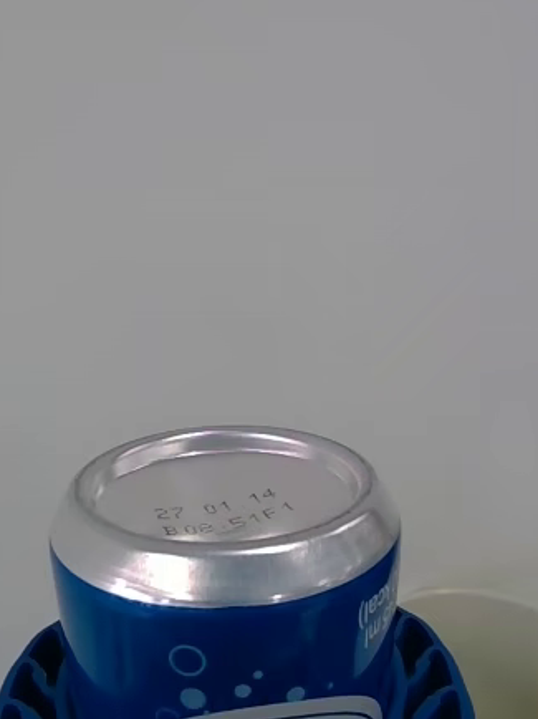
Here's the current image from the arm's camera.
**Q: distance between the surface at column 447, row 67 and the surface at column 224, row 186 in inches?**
7.1 inches.

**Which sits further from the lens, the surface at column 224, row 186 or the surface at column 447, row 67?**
The surface at column 447, row 67.

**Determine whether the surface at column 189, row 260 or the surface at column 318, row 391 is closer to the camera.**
The surface at column 189, row 260.

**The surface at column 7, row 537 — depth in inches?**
13.6 inches.

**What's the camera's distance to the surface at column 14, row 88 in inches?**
12.8 inches.

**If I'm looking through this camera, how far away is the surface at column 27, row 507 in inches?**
13.7 inches.

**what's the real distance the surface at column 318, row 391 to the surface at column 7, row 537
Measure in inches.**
8.4 inches.

